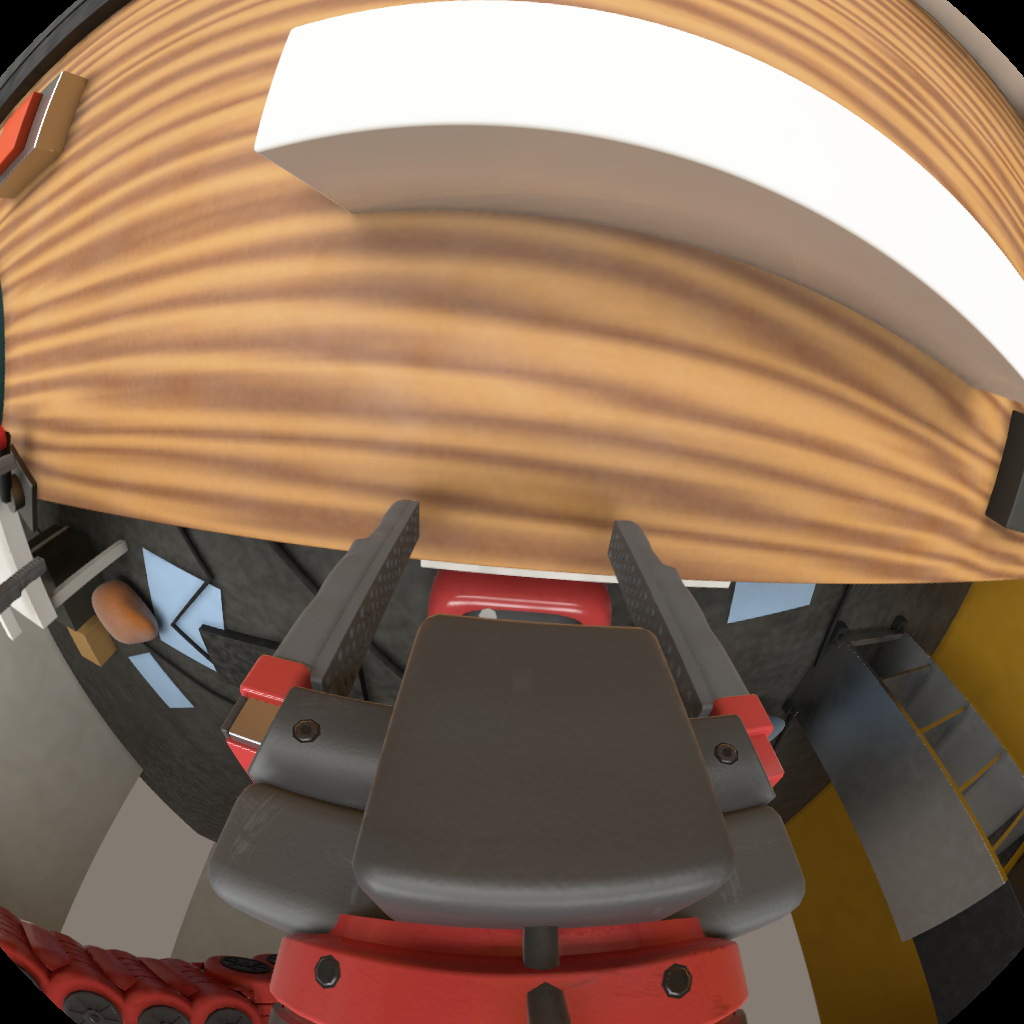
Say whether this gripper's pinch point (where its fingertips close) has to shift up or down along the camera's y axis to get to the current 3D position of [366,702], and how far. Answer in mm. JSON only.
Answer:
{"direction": "down", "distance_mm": 24}

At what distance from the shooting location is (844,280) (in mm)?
105

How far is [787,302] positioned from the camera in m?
0.140

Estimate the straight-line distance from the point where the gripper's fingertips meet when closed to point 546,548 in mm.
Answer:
29

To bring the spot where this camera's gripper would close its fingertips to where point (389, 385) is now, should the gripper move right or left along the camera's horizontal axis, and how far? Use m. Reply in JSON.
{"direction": "left", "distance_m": 0.053}

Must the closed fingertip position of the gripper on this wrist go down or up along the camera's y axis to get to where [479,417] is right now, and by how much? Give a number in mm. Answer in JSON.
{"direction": "up", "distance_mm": 46}

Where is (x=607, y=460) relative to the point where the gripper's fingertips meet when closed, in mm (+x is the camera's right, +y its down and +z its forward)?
(40, -29, 5)

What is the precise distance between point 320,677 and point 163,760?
3.813m

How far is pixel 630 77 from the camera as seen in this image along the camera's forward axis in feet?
0.179

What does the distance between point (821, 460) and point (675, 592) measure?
0.137m

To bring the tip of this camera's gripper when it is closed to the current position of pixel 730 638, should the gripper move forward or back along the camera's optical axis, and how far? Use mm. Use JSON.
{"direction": "forward", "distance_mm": 1047}

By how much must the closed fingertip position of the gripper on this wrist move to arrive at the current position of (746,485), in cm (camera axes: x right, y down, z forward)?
(11.4, -2.0, 0.8)

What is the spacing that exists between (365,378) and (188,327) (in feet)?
0.356

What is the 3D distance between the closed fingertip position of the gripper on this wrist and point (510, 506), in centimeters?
1.7

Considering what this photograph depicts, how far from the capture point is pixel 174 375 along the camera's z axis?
153 millimetres

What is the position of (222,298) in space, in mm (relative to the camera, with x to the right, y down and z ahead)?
(-138, -102, 140)

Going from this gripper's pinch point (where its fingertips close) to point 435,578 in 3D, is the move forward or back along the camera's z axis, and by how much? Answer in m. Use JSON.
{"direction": "forward", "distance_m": 0.786}

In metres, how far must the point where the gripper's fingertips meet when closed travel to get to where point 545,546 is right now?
0.028

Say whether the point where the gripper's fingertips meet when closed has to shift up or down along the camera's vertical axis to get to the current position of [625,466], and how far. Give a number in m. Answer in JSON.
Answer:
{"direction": "up", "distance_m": 0.027}

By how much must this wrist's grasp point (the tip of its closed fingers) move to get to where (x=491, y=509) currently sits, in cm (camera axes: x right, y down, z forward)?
(-1.1, -0.8, 1.4)
